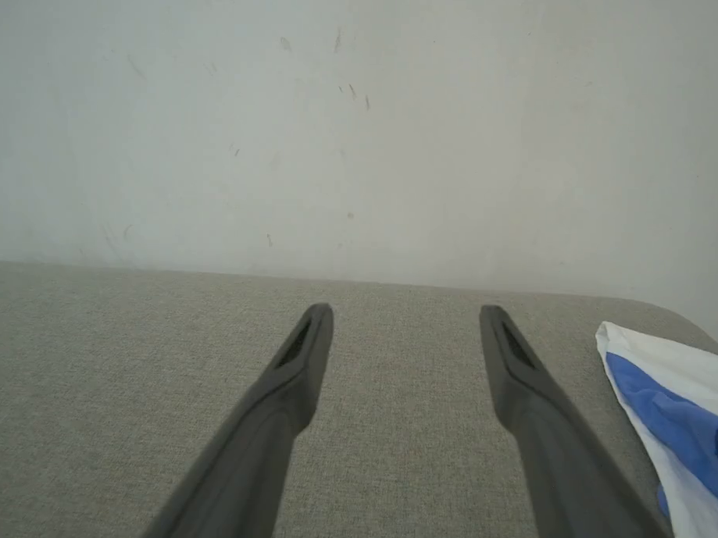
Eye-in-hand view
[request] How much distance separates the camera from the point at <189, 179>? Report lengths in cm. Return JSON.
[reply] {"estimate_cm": 55.8}
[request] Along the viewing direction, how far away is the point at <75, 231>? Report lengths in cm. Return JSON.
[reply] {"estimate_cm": 62.9}
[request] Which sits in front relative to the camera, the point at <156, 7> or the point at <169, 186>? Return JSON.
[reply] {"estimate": "point at <156, 7>"}
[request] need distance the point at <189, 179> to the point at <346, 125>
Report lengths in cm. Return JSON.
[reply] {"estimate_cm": 23.4}
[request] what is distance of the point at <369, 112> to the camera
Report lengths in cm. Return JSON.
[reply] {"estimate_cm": 47.7}
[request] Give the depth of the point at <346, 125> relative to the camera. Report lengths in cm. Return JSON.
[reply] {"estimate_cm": 48.9}
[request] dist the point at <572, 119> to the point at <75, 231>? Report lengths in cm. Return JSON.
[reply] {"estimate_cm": 72.5}
